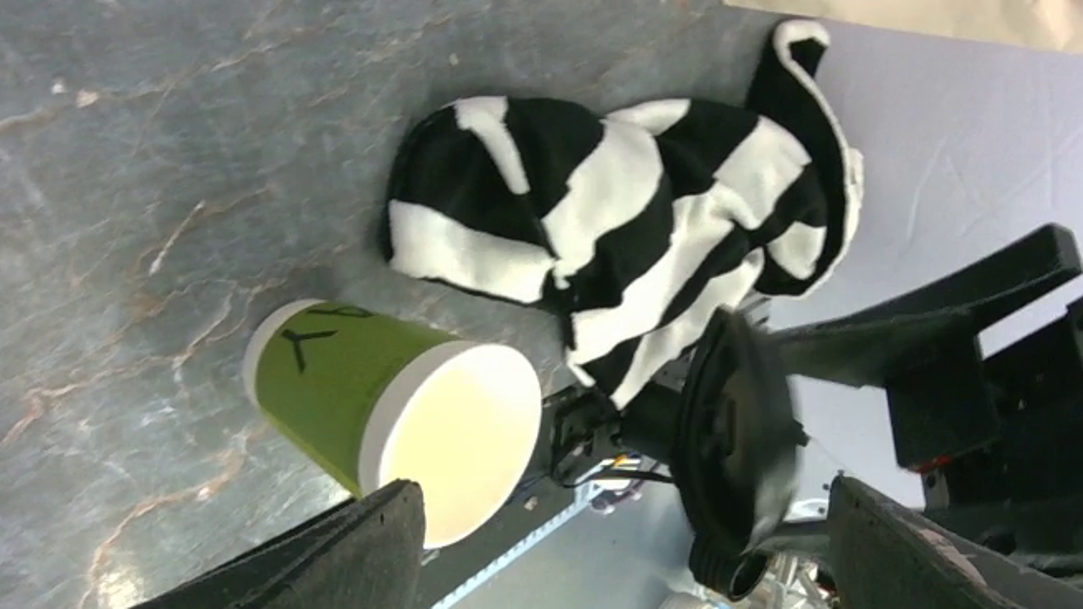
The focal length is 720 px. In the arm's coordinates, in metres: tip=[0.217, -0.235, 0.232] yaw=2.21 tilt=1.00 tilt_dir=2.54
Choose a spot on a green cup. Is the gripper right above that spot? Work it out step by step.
Green cup: at (407, 404)
Going straight down, the gripper lands at: (103, 253)
Offset right in the picture: about 0.035 m
Offset up in the picture: about -0.045 m
Picture right, in the arm's axes = (cos(yaw), sin(yaw)) = (cos(2.21), sin(2.21)) = (-0.597, 0.803)
Picture up, in the arm's axes = (-sin(yaw), cos(yaw)) = (-0.803, -0.597)
Move = offset right * picture right + offset up * picture up = 0.035 * (-0.597, 0.803) + (-0.045) * (-0.803, -0.597) = (0.015, 0.055) m
Target = tip + move = (0.217, -0.235) + (0.015, 0.055) = (0.232, -0.180) m
Distance to move = sqrt(0.015^2 + 0.055^2) = 0.057 m
Lined up (within 0.02 m)? 0.057 >= 0.02, so no
